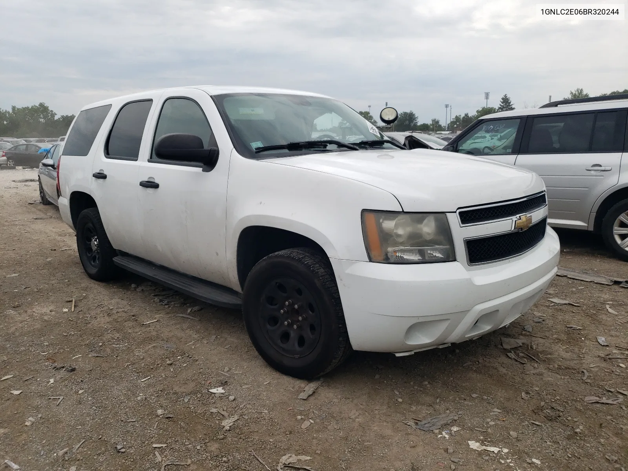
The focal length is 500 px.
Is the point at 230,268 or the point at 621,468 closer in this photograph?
the point at 621,468

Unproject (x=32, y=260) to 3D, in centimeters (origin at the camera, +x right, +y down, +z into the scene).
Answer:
(-353, 32, 629)

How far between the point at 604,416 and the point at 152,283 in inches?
164

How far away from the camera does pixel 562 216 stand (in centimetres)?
610

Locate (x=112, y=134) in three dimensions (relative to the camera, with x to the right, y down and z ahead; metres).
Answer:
(-1.90, -0.96, 4.74)

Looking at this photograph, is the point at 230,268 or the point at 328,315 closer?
the point at 328,315

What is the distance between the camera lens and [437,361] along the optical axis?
10.8ft

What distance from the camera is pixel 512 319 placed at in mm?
3045

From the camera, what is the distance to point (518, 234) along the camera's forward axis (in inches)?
116

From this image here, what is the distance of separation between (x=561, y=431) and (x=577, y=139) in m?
4.58

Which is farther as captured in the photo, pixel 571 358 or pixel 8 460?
pixel 571 358

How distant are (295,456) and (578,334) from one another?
96.5 inches

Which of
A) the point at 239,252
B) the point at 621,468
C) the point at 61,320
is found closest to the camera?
the point at 621,468

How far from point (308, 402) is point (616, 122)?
5098 millimetres

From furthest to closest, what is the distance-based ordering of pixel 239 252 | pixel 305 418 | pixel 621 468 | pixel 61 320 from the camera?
1. pixel 61 320
2. pixel 239 252
3. pixel 305 418
4. pixel 621 468

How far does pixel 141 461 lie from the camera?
2.41 metres

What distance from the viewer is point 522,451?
2.39 metres

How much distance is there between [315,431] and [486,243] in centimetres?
136

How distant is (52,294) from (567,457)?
4.58 m

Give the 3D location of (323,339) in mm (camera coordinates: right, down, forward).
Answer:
(54, 584, 2822)

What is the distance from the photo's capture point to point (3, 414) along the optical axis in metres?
2.85

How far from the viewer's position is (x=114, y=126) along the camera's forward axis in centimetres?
476

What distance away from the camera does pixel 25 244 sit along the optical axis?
734 centimetres
